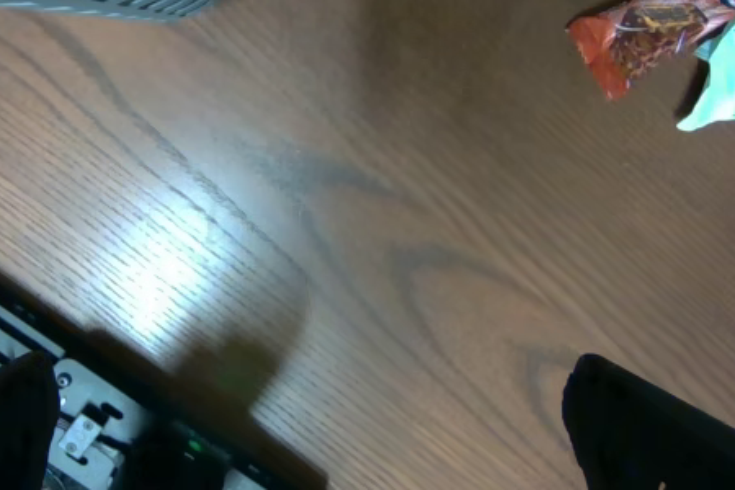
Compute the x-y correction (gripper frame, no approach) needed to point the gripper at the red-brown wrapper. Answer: 20.0 centimetres right, then 2.8 centimetres up
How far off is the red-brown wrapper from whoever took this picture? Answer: 30.4 centimetres
